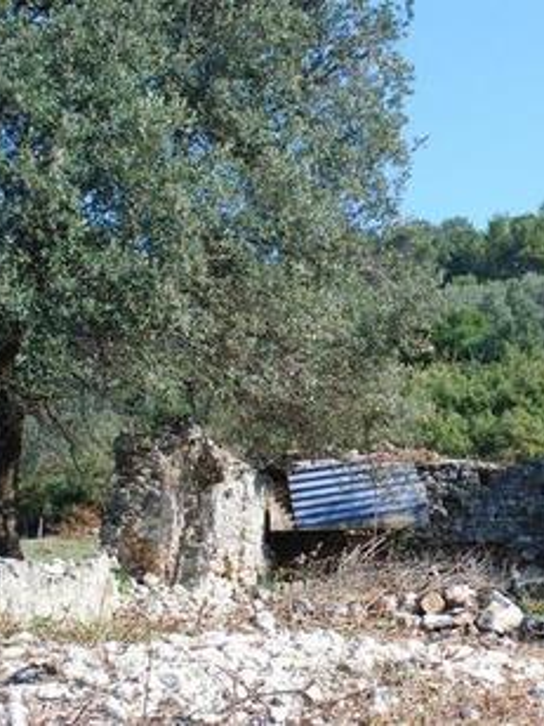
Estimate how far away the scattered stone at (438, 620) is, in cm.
1175.8
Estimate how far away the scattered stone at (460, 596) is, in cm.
1263.3
